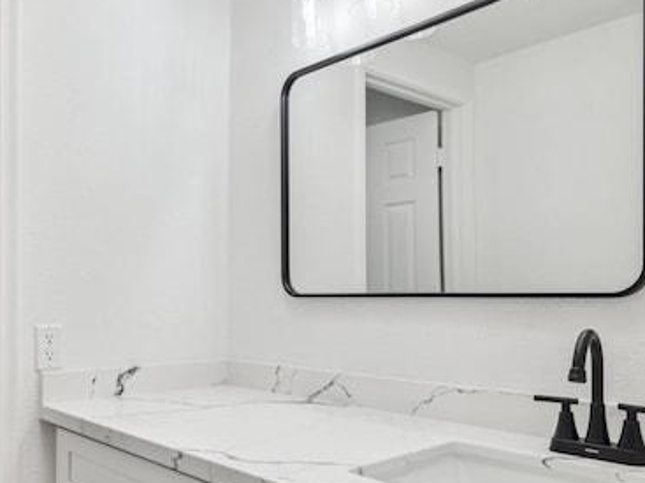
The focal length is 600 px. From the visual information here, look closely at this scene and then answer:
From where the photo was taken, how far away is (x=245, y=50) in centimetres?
200

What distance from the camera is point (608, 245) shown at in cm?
119

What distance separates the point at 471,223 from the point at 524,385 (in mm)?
373

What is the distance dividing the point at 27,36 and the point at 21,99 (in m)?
0.17

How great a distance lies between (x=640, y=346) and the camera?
113cm

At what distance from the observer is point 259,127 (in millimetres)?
1936

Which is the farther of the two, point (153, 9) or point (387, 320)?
point (153, 9)

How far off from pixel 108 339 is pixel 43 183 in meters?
0.46

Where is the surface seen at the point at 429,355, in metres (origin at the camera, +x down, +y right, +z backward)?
(0.27, 0.25, -1.44)

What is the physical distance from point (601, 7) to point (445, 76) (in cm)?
35

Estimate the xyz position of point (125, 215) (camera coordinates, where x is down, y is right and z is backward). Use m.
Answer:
(-0.08, -0.58, -1.72)

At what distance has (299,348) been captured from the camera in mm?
1741

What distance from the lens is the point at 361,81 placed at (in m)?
1.66

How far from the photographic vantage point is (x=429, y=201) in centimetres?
149

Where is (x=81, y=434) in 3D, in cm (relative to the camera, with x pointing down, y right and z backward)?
(46, -58, -136)

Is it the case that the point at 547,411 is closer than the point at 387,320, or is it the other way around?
the point at 547,411

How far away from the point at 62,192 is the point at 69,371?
1.60 ft

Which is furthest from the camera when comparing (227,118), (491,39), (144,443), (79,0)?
(227,118)

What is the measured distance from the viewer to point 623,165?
1187 millimetres

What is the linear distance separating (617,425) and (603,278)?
0.90 feet

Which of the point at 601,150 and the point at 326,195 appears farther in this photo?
the point at 326,195

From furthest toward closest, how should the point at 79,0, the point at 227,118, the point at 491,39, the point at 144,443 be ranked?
the point at 227,118, the point at 79,0, the point at 491,39, the point at 144,443

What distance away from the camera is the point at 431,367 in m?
1.43
